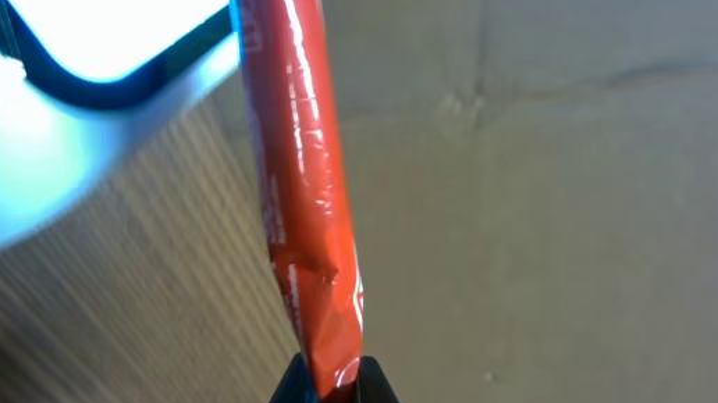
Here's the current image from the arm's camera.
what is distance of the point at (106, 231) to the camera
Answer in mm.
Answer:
145 millimeters
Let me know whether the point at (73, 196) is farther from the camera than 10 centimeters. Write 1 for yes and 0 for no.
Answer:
0
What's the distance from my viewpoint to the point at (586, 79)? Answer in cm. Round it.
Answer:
18 centimeters
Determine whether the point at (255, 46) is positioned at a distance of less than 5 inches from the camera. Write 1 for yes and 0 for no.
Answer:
1
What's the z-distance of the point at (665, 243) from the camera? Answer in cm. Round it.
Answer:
22 centimeters
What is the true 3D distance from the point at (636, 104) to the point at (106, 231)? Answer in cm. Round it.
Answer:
20 centimeters
